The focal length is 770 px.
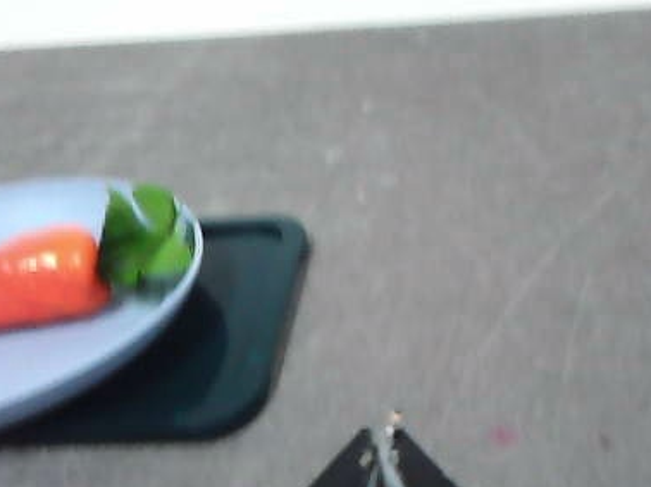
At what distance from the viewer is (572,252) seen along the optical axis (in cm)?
38.5

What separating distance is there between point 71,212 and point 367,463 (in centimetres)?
35.5

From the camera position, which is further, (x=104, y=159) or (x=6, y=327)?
(x=104, y=159)

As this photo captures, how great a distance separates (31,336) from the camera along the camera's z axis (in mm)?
359

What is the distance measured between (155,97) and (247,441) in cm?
40.9

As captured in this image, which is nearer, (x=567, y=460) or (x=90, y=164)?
(x=567, y=460)

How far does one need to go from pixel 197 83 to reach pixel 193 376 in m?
0.386

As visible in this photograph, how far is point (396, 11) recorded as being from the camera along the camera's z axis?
0.739m

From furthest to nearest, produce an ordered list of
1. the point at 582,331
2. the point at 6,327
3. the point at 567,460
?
the point at 6,327
the point at 582,331
the point at 567,460

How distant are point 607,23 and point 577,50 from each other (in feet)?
0.240

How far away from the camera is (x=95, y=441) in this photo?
12.14 inches

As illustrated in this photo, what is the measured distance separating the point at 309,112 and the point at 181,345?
0.277m

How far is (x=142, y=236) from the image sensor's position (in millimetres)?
360

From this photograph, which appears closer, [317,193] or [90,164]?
[317,193]

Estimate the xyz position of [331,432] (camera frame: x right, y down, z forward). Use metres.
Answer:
(0.002, 0.074, 0.298)

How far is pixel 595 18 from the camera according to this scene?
2.300 ft

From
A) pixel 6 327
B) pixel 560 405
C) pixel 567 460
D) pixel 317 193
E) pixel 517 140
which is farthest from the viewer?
pixel 517 140

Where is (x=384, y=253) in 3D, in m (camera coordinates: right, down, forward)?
(0.031, 0.005, 0.405)

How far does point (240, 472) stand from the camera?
28.6cm

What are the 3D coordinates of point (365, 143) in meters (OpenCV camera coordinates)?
(0.027, -0.067, 0.526)

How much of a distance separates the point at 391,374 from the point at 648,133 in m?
0.276

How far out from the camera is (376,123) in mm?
553

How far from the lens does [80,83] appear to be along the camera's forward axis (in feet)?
2.260
